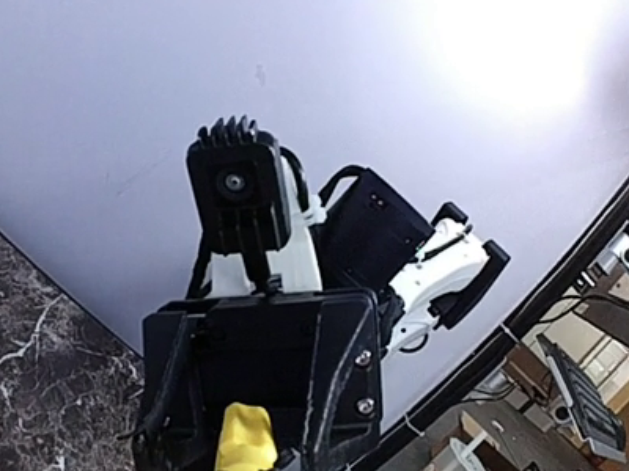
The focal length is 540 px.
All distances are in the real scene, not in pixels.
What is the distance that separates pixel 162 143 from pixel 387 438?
0.56m

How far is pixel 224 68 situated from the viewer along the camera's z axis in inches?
26.92

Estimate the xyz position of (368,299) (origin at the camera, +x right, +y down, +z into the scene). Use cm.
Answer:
(2.3, 2.6, 22.2)

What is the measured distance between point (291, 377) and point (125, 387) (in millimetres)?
464

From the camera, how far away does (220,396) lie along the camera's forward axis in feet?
0.77

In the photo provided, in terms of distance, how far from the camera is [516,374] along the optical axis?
0.78 m

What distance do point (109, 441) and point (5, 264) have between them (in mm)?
270

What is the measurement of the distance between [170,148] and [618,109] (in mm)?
652

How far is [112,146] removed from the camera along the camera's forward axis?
705 mm

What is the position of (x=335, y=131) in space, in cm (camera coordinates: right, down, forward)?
(2.9, -13.7, 70.6)

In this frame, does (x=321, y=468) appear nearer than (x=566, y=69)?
Yes

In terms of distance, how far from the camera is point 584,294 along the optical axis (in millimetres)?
758

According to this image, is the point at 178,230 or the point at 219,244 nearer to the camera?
the point at 219,244

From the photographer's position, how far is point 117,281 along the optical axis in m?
0.75

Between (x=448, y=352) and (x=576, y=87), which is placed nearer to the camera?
(x=576, y=87)

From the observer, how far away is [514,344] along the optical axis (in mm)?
757

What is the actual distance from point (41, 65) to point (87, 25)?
90mm

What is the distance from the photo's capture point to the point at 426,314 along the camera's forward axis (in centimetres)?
54.9

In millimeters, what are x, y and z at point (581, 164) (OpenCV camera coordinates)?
(390, -97, 719)

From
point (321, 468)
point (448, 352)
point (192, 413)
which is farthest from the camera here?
point (448, 352)

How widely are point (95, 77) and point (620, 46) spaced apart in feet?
2.50

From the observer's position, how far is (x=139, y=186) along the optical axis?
0.72 metres

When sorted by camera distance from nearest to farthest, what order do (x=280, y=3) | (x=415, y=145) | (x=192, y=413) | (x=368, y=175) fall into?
(x=192, y=413), (x=368, y=175), (x=280, y=3), (x=415, y=145)
